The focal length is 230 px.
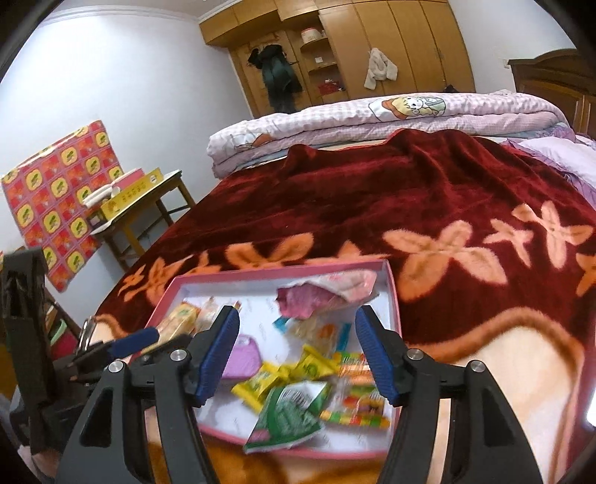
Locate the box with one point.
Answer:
[394, 298]

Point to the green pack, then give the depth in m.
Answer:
(288, 416), 0.119 m

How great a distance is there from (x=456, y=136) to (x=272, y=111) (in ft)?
10.130

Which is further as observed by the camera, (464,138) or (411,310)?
(464,138)

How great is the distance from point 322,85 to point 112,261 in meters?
2.887

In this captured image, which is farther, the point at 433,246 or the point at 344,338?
the point at 433,246

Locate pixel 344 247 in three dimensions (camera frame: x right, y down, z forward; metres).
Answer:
(0.061, -0.004, 0.304)

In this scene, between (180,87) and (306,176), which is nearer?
(306,176)

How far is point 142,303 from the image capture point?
12.74 inches

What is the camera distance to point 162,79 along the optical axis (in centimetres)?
142.4

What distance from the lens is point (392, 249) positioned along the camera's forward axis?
0.901 feet

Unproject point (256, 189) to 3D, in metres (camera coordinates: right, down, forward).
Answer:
(-0.113, -0.161, 0.584)

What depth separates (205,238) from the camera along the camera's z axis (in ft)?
1.411

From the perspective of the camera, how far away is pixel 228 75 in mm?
2431

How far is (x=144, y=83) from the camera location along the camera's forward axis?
4.116 feet

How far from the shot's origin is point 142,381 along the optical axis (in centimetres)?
6.0

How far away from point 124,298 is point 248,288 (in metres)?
0.302

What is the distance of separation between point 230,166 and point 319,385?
1076 mm

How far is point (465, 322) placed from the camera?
6.43 inches
